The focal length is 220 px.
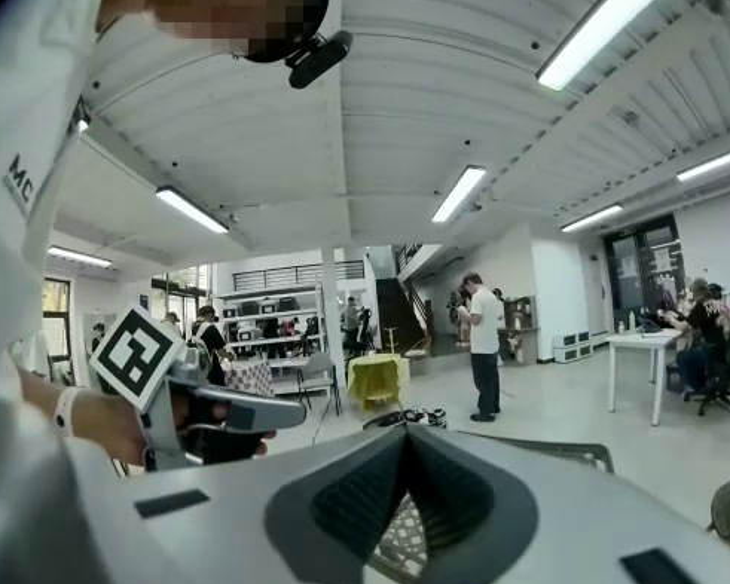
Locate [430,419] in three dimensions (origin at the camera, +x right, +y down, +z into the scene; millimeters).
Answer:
(613, 1256, 1925)

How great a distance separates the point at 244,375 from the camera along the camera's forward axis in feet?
8.02

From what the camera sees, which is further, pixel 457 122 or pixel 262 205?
pixel 262 205

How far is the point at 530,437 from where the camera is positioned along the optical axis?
4.421 ft

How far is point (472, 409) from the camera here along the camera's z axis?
2.17 meters

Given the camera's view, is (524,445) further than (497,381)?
No

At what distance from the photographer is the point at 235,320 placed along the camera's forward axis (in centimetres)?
368.3

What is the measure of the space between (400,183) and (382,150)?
2.183ft

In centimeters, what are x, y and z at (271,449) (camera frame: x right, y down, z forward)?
(-99.4, 152.9, 190.4)

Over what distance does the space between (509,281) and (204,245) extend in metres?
6.12

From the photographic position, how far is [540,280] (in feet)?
11.04

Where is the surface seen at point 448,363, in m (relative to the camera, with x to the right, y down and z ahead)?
(1.611, 1.396, 4.040)

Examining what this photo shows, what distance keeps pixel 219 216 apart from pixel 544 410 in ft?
15.88

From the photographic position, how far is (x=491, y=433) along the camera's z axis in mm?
1598

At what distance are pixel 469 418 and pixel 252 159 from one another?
11.607ft

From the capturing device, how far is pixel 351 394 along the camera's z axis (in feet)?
8.02

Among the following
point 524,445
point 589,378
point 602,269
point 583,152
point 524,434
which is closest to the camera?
point 524,445

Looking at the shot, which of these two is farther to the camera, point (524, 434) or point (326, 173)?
point (326, 173)

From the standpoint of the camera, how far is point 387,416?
2132 mm

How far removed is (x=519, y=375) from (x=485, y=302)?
2079 mm

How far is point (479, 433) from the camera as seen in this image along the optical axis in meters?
1.65

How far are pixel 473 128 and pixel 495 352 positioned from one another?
7.298 feet

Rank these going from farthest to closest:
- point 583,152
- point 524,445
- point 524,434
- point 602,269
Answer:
point 602,269 > point 583,152 > point 524,434 > point 524,445
